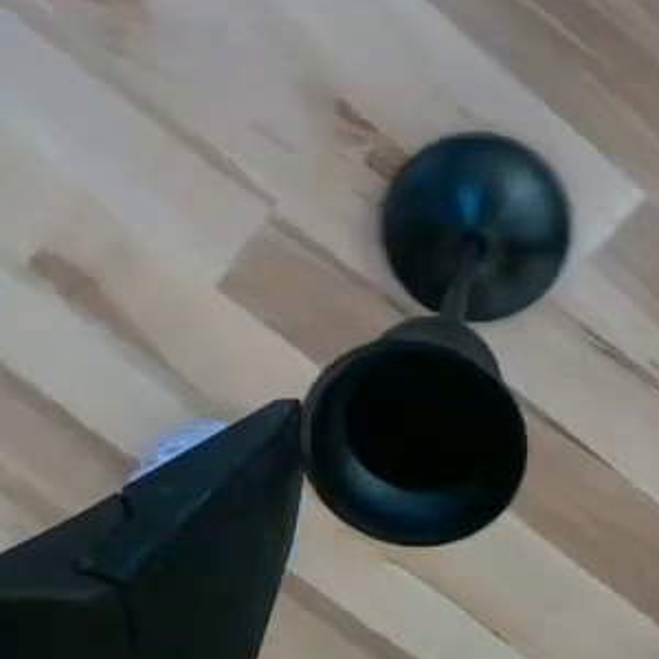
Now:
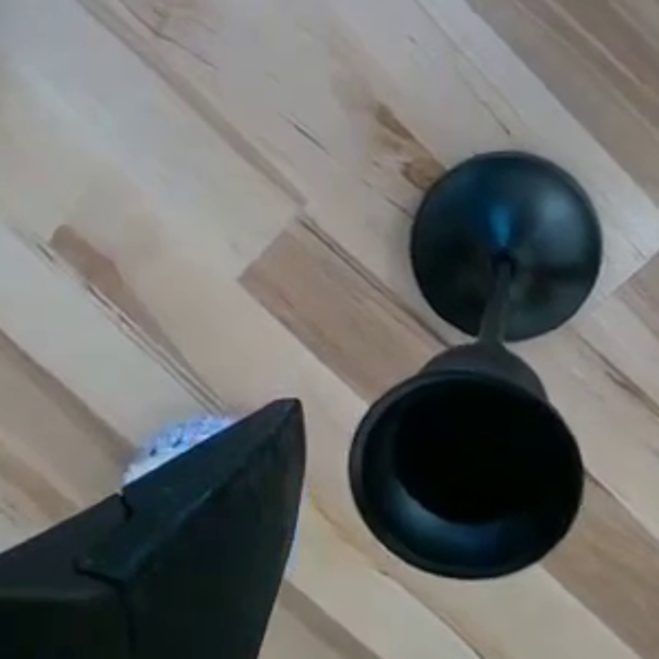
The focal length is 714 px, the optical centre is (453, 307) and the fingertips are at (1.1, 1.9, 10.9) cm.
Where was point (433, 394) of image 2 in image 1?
[377, 365]
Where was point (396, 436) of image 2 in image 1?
[345, 409]
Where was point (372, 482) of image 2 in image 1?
[323, 455]
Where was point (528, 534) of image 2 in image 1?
[481, 499]
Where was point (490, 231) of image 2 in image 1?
[458, 212]
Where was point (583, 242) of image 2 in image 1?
[551, 215]
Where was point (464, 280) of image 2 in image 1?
[440, 263]
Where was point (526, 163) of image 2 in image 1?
[488, 142]
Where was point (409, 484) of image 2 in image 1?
[362, 456]
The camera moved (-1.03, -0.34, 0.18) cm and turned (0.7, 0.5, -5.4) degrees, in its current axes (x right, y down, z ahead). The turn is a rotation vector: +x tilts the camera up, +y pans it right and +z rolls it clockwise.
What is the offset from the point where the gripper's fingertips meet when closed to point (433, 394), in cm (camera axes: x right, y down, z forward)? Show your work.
Same point in image 1: (377, 365)
Lens distortion: small
Without the rotation = (377, 365) rotated by (-0.7, -0.5, 5.4) degrees = (365, 366)
Shift in x = 365 - 433 = -68 px
Pixels from centre = 365 - 453 = -88 px
Depth = (focal length × move right - pixels from centre × move ahead) / shift = (714 × (-1.03) - (-88) × 0.18) / (-68) = (-735.42 - (-15.84)) / (-68) = -719.58 / (-68) = 10.6 cm
Right of the camera = (x - centre x) × depth / focal length = (433 - 453) × 10.6 / 714 = -0.3 cm
Down from the camera = (y - centre y) × depth / focal length = (394 - 307) × 10.6 / 714 = 1.3 cm
Offset = (right, down, depth) - fingertips = (-0.3, 1.3, 10.6) - (1.1, 1.9, 10.9) = (-1.4, -0.6, -0.3) cm
Between the fingers? yes
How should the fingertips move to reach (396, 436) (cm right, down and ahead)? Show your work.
Same point in image 1: (345, 409)
Lens distortion: small
Without the rotation = (345, 409) rotated by (-0.7, -0.5, 5.4) degrees = (329, 407)
Shift in x = 329 - 396 = -67 px
Pixels from centre = 329 - 453 = -124 px
Depth = (focal length × move right - pixels from centre × move ahead) / shift = (714 × (-1.03) - (-124) × 0.18) / (-67) = (-735.42 - (-22.32)) / (-67) = -713.1 / (-67) = 10.6 cm
Right of the camera = (x - centre x) × depth / focal length = (396 - 453) × 10.6 / 714 = -0.8 cm
Down from the camera = (y - centre y) × depth / focal length = (436 - 307) × 10.6 / 714 = 1.9 cm
Offset = (right, down, depth) - fingertips = (-0.8, 1.9, 10.6) - (1.1, 1.9, 10.9) = (-1.9, 0.0, -0.3) cm
Between the fingers? yes
